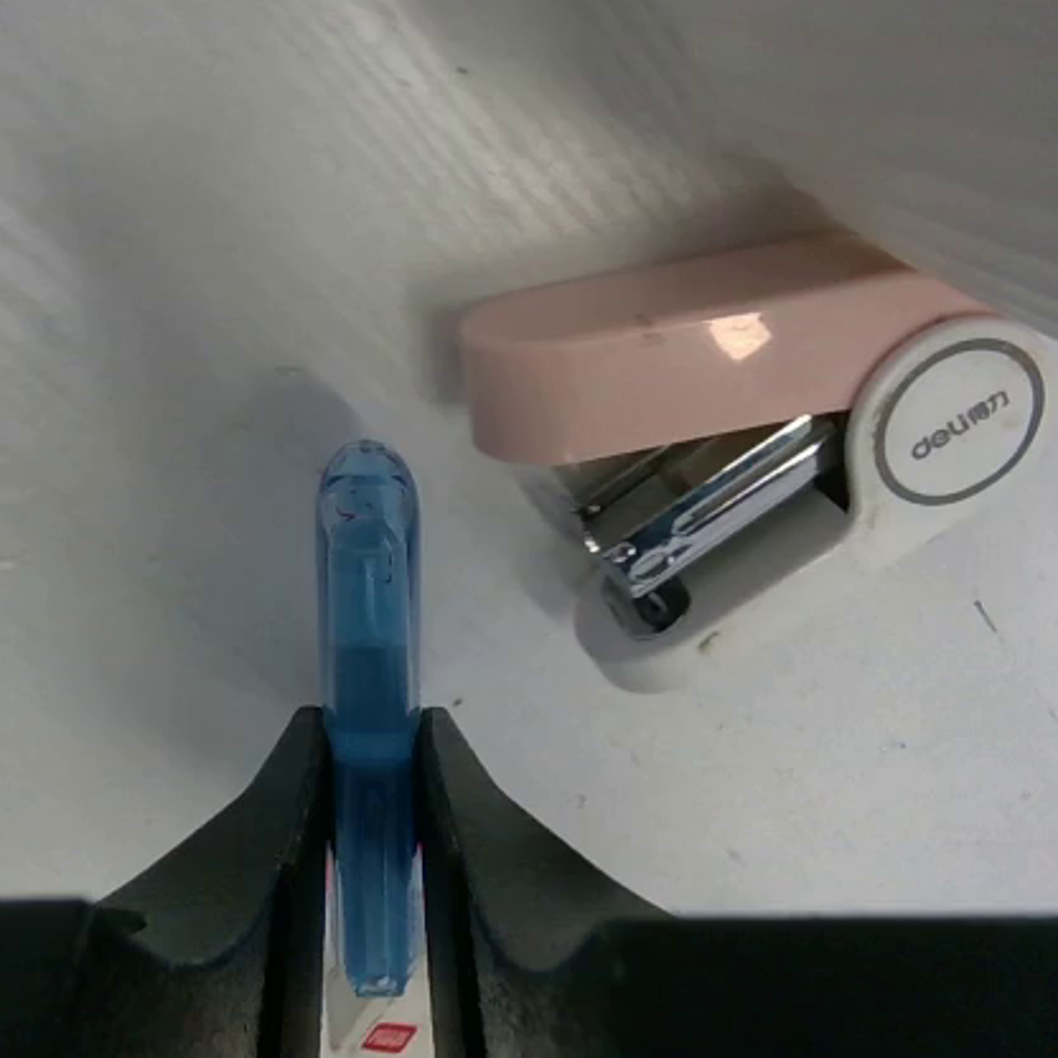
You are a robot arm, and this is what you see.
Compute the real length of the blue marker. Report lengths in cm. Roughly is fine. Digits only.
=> 7
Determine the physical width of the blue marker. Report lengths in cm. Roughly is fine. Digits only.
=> 1
